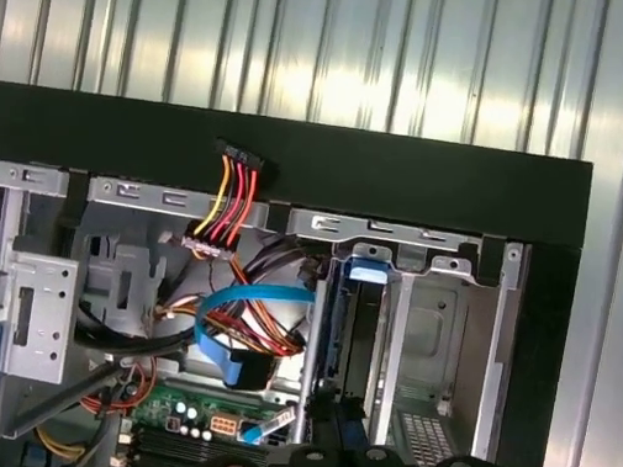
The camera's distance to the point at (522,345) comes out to 20 centimeters.
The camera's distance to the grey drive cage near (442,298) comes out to 37 centimeters.
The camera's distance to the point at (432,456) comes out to 29 centimeters.
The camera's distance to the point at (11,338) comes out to 23 centimeters.
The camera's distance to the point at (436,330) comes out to 37 centimeters.
